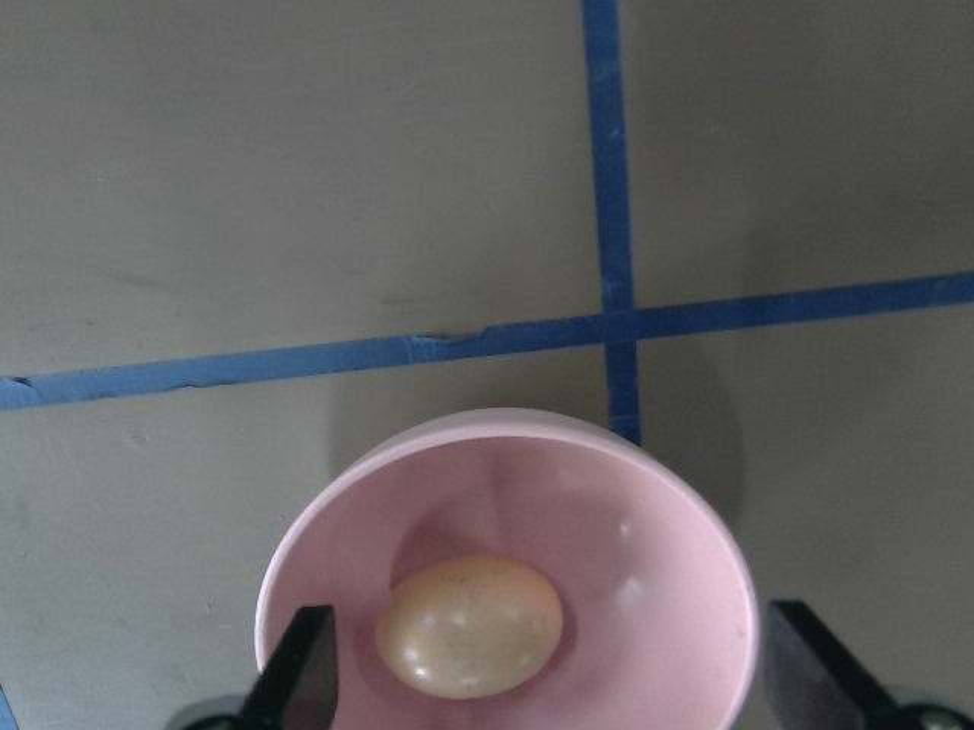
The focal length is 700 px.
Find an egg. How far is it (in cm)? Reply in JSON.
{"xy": [472, 624], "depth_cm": 21.2}
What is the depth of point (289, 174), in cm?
20.4
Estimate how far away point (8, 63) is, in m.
0.19
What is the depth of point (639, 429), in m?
0.23
